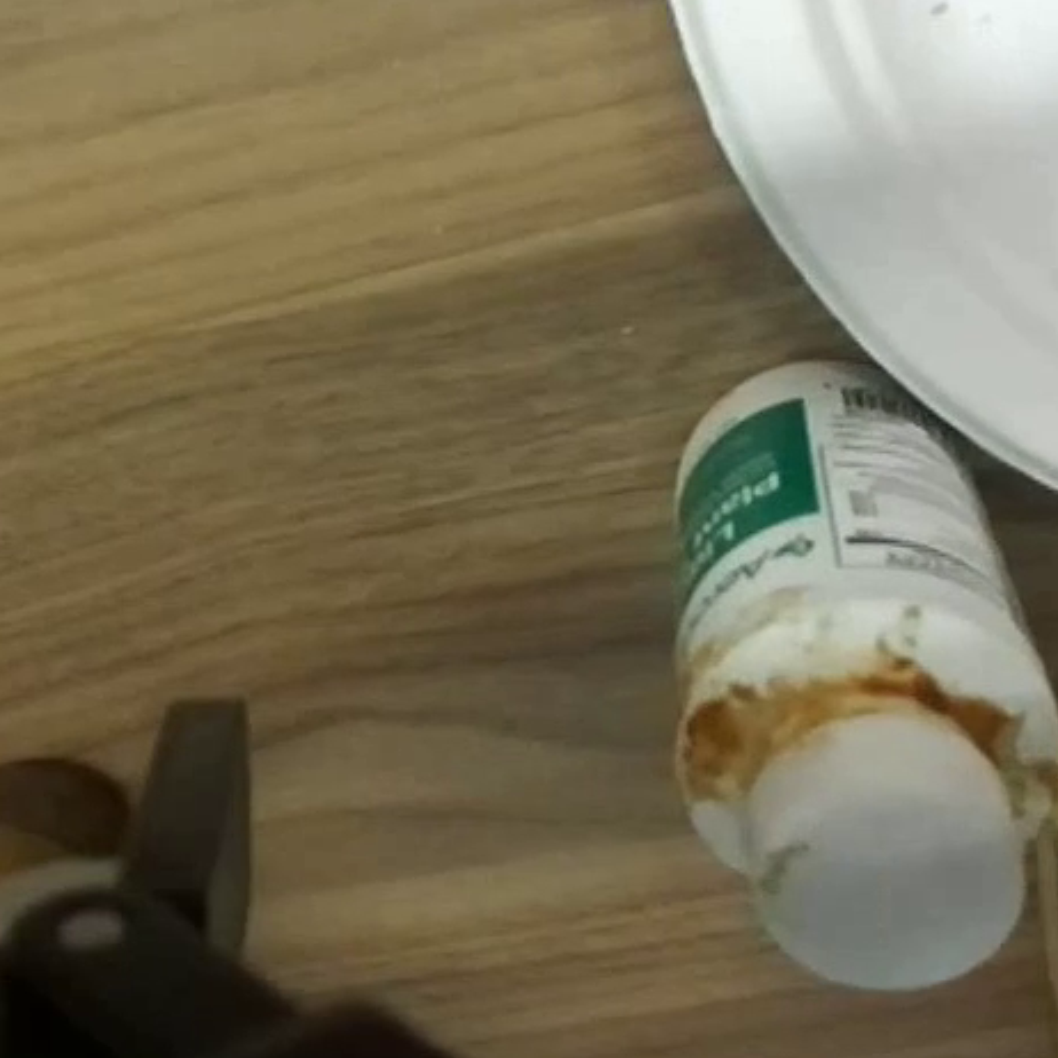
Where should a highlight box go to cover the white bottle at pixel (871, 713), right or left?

Right.

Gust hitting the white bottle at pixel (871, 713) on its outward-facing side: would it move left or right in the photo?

Left.

